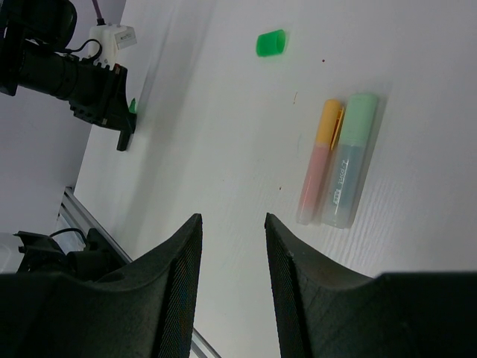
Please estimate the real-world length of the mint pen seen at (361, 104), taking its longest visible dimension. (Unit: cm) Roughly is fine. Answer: 12
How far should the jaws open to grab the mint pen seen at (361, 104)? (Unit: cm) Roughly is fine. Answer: 2
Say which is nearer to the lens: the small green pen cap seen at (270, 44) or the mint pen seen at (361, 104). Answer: mint pen
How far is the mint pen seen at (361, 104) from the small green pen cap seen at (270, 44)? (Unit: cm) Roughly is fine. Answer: 14
